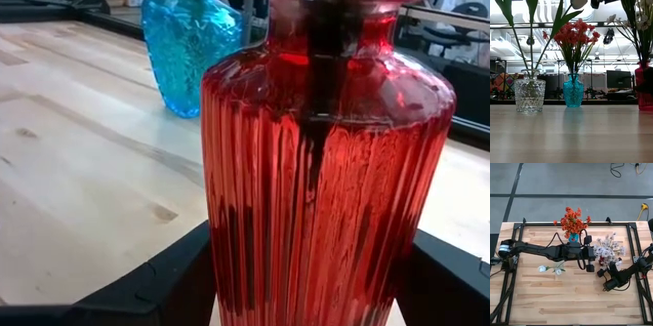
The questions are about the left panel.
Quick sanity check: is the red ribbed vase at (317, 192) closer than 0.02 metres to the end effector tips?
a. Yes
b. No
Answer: b.
